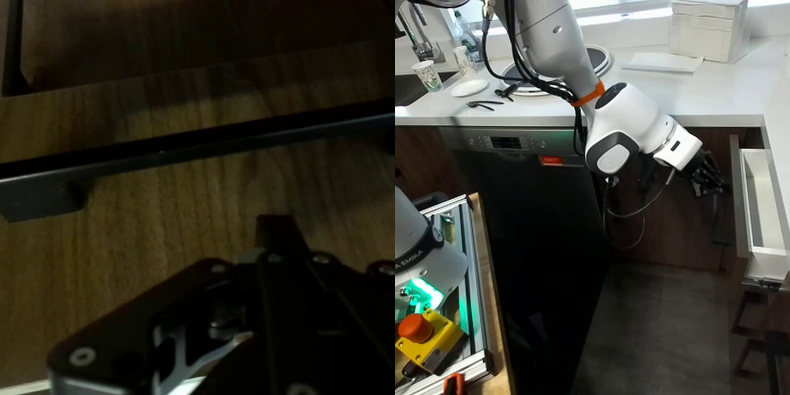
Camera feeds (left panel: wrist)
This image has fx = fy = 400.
For this image, determine the depth of pixel x=273, y=28. Give it in inches. A rough figure will do. -> 14 inches
When you look at this picture and think about how far things are from the camera, which would you say is nearer, pixel x=28, y=42 or pixel x=196, y=266? -> Pixel x=196, y=266
If you measured straight from pixel x=122, y=316 to pixel x=239, y=42 with a ruler, what would you get in inches? A rough figure will do. -> 12 inches
Depth estimate for pixel x=26, y=50, please. Give it in inches. A rough figure will do. -> 14 inches
Now find how far pixel x=196, y=266 is from pixel x=28, y=42. Give it in inches. A rough figure will do. -> 13 inches
